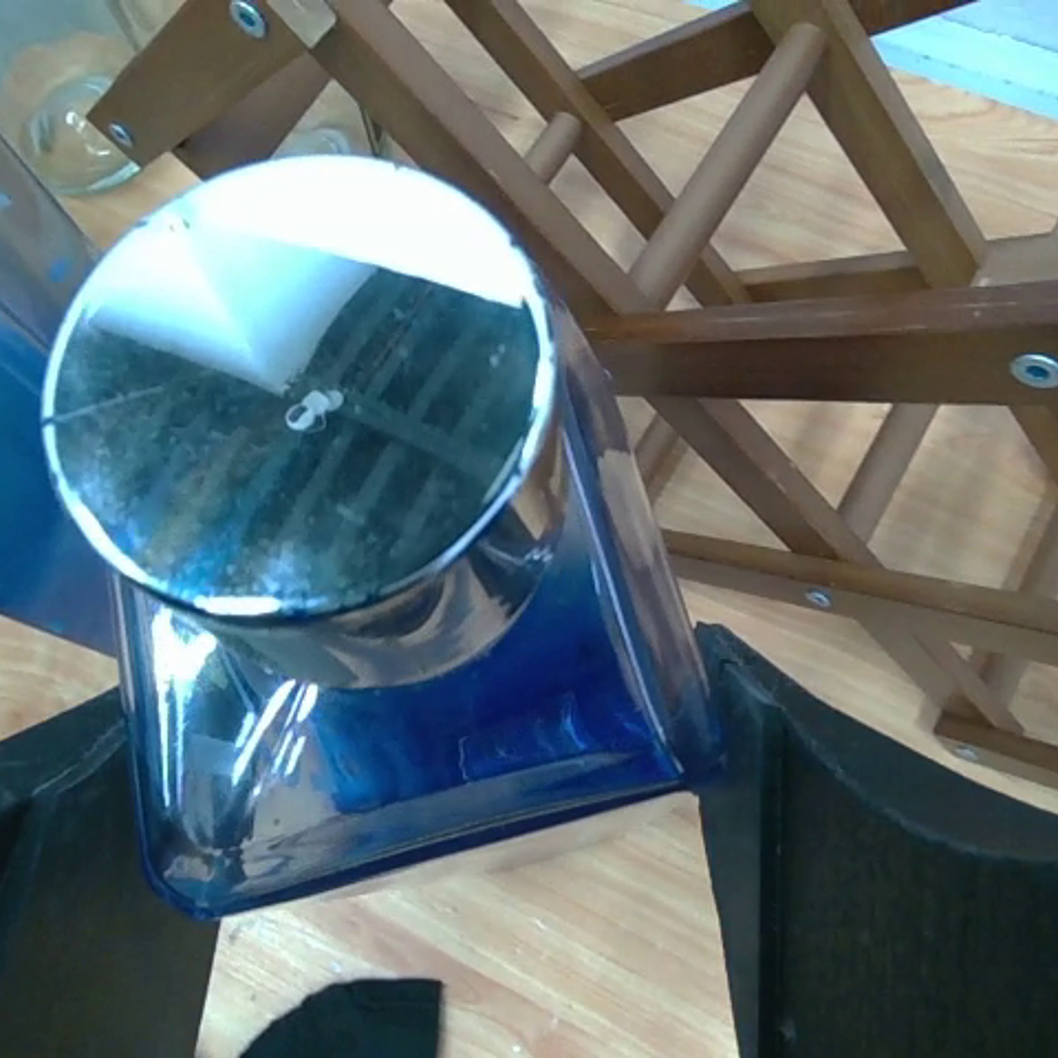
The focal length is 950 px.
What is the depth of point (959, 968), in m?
0.058
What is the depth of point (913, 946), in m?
0.064
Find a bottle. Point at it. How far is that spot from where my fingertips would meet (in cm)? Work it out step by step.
Where the fingertips would meet: at (475, 648), depth ≈ 14.9 cm
Bottle: at (349, 486), depth ≈ 6.8 cm
Forward = object depth - fingertip depth = 6.8 - 14.9 = -8.1 cm
Right of the fingertips ≈ -0.6 cm
Down from the fingertips ≈ -2.2 cm
Total distance = √(forward² + right² + down²) = √((-8.1)² + (-0.6)² + (-2.2)²) = 8.4 cm
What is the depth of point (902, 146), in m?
0.266
